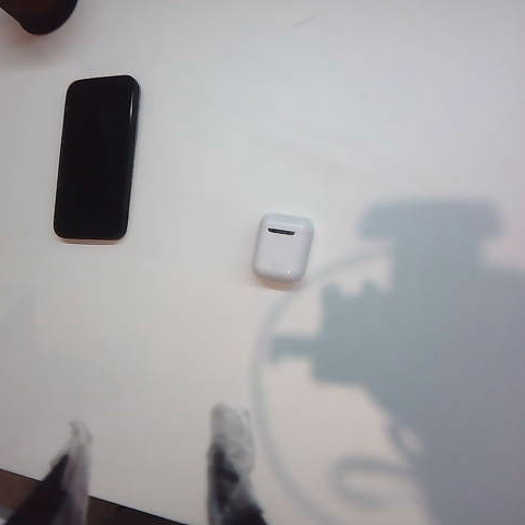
From the camera, how far is the case?
about 40.1 cm

From the camera, how far is the phone?
about 49.1 cm

Give me the width of the case, please.
about 4.4 cm

What is the direct line distance between the phone at (97, 156) and the case at (282, 246)?
about 21.0 cm

